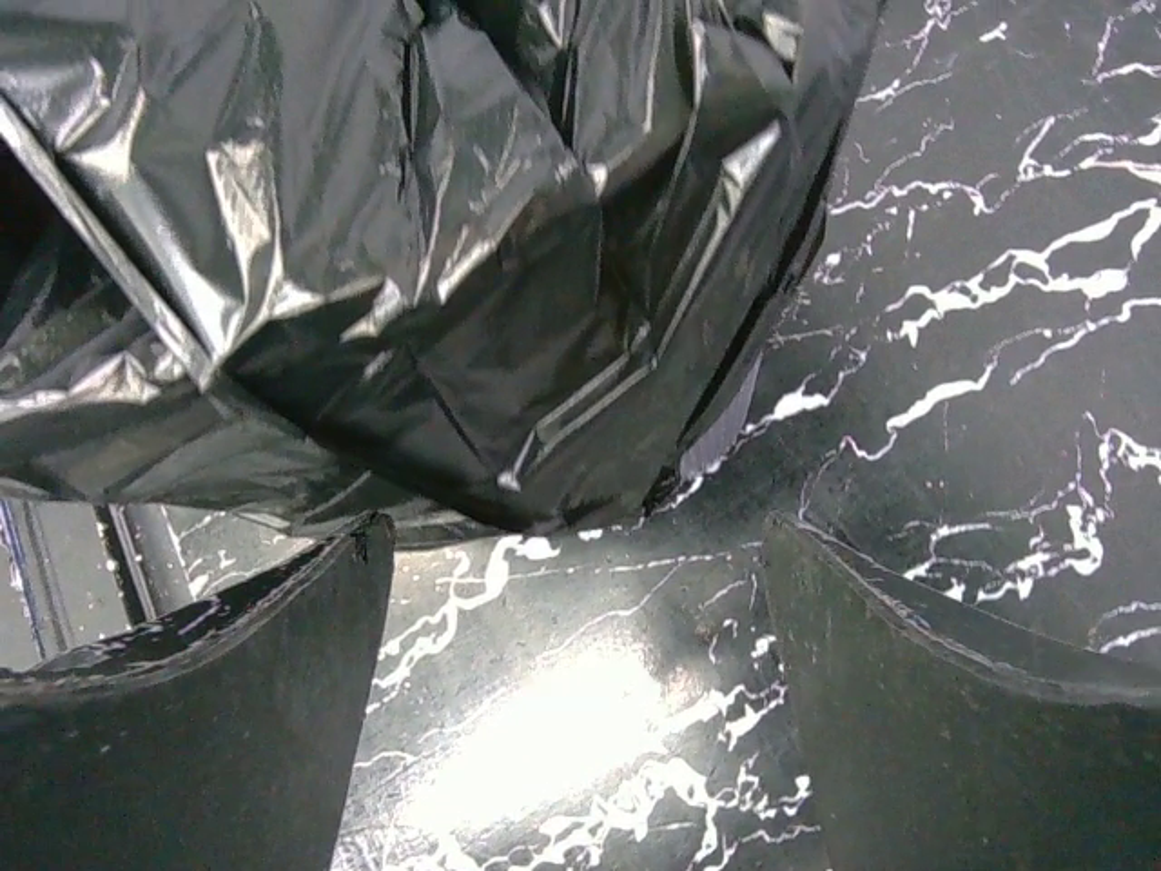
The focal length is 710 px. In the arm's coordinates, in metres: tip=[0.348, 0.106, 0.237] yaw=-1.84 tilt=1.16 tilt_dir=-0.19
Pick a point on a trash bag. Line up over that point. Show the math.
Trash bag: pixel (474, 249)
Spot straight below the gripper: (667, 601)
Gap right in the image ≈ 0.003 m
Gap up in the image ≈ 0.023 m
Image right, in the arm's axes = (cos(yaw), sin(yaw)) = (cos(-1.84), sin(-1.84)) = (-0.266, -0.964)
Image up, in the arm's axes = (-sin(yaw), cos(yaw)) = (0.964, -0.266)
Move = gap right × image right + gap up × image up = 0.003 × (-0.266, -0.964) + 0.023 × (0.964, -0.266) = (0.021, -0.009) m
Target = tip + move = (0.348, 0.106) + (0.021, -0.009) = (0.369, 0.097) m
Length of the move = √(0.021² + (-0.009)²) = 0.023 m
Lined up before moving (within 0.02 m)? 0.023 ≥ 0.02, so no
